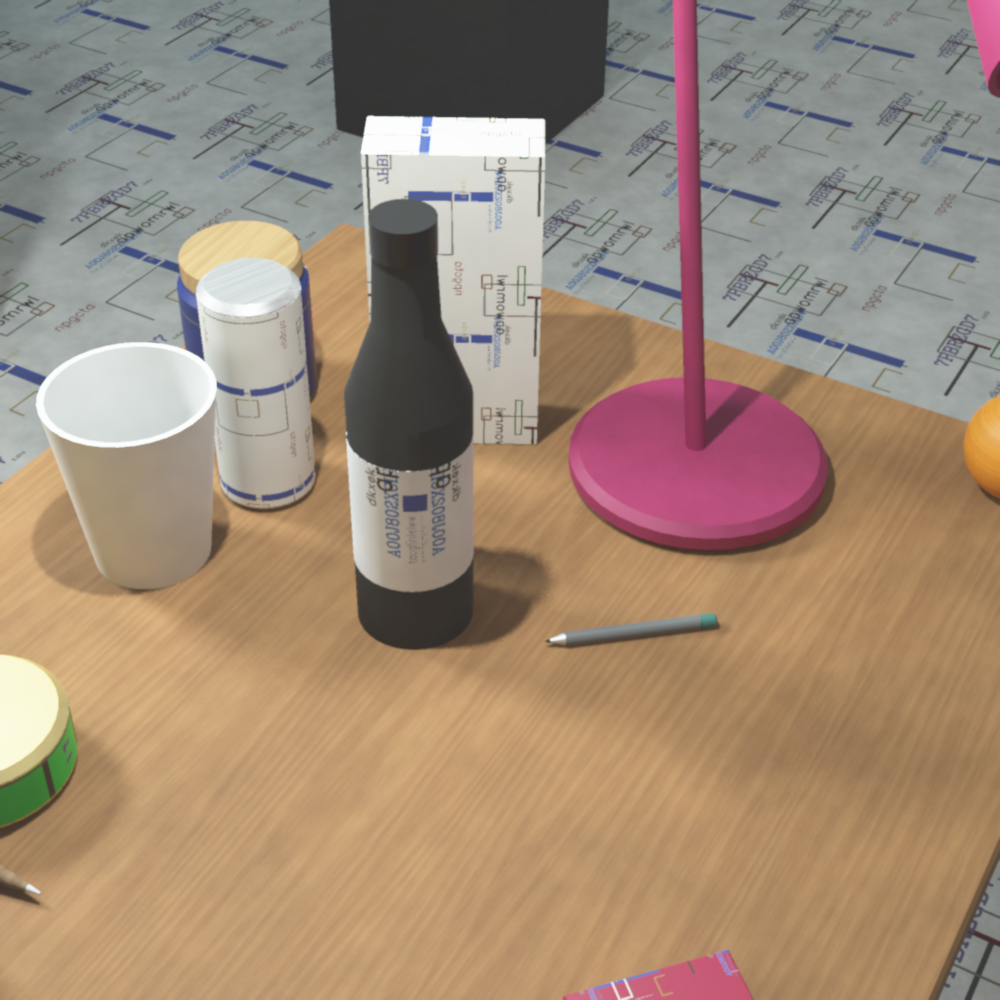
Input: please estimate depth for the box @ (476, 247)
[a] 16.1 inches [b] 34.3 inches
Output: [b]
Input: please estimate depth for the cup @ (141, 481)
[a] 31.5 inches [b] 17.3 inches [c] 57.3 inches
Output: [a]
Input: please estimate depth for the pen @ (635, 630)
[a] 32.7 inches [b] 16.8 inches
Output: [a]
